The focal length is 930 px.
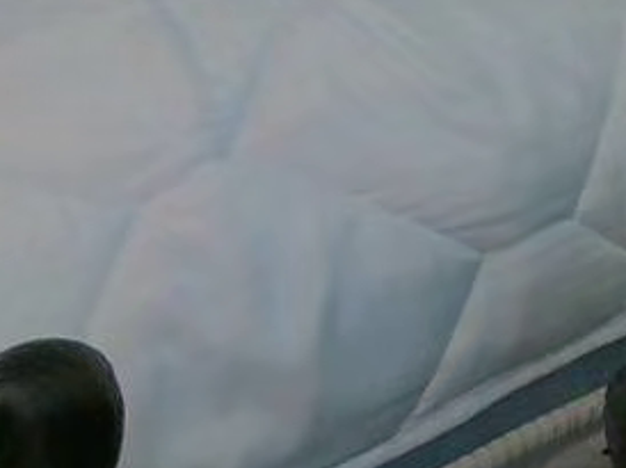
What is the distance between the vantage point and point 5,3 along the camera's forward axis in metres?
0.379

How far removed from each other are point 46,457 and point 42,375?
0.034ft

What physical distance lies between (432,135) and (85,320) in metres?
0.133

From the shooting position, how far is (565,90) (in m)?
0.335

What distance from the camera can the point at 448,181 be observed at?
317mm

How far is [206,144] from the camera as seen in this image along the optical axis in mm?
319

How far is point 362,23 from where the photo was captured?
0.353 m

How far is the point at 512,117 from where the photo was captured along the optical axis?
329mm

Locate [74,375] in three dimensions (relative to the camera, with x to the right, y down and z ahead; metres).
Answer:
(-0.024, 0.015, 0.093)

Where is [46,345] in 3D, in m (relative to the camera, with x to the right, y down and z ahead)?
(-0.029, 0.012, 0.099)

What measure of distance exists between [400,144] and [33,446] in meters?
0.255

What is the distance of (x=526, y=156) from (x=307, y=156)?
0.248 feet

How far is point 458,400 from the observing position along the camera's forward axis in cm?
31.4

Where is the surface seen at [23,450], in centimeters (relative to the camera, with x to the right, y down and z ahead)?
(-2.4, 1.8, 7.5)

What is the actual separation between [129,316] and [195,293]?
0.022 metres

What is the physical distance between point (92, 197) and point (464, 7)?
156mm

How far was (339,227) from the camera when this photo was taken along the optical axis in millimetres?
306

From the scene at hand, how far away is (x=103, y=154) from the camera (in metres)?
0.317
